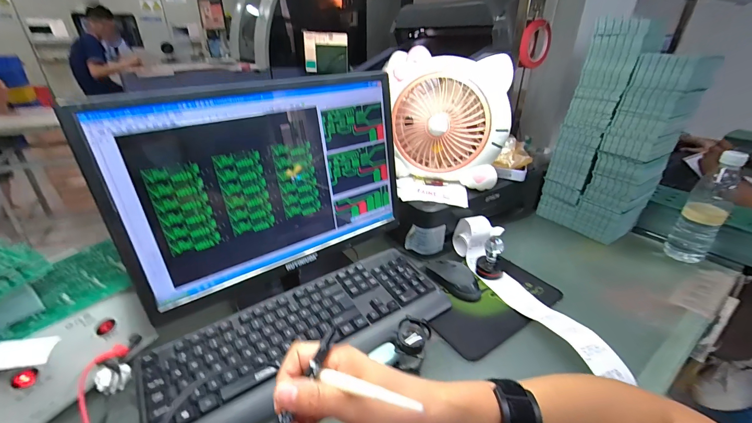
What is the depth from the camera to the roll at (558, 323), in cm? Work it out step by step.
Edge pixels: (461, 218), (604, 376)
Actual span across the line of sight ≈ 36.7 cm
Span in pixels = √((604 − 461)² + (376 − 218)²) = 213 px
Focal length ≈ 320 px
Depth = focal length × actual span ÷ span in pixels = 320 × 36.7 ÷ 213 = 55.1 cm
